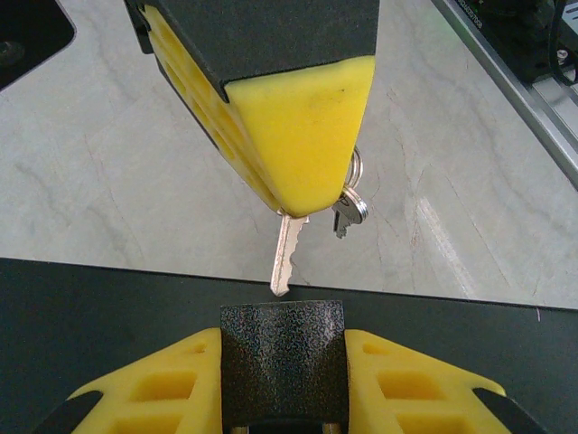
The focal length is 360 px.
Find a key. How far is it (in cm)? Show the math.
Location: (292, 225)
Endpoints: (282, 295), (295, 218)
Size in pixels = √((295 - 282)² + (295 - 218)²) = 78 px
Real size ≈ 2.0 cm
Depth = focal length · real size / size in pixels = 360 · 2.0 / 78 = 9.2 cm
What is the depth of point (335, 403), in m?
0.076
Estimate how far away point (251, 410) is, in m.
0.078
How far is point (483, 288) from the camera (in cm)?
26.8
